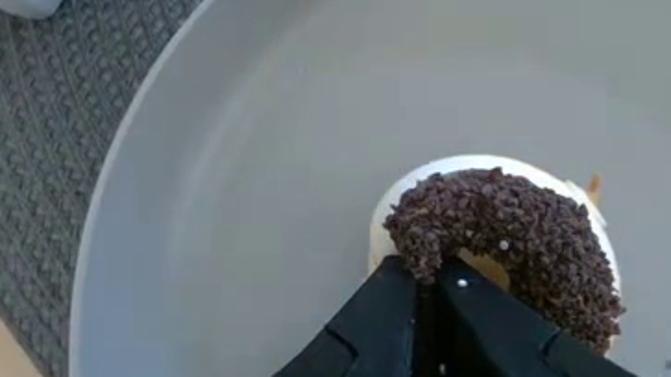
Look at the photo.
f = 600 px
- Which of these two is further from the camera: the surface at <359, 300>, the surface at <623, 74>?
- The surface at <623, 74>.
- How far off is the surface at <575, 82> from whoever took this picture, in inches?
- 5.6 inches.
- Tell me: the surface at <561, 228> or the surface at <516, 335>, which is nearer the camera?
- The surface at <516, 335>.
- How far off is the surface at <368, 43> from whoever took this picture, in inches?
- 5.5 inches.
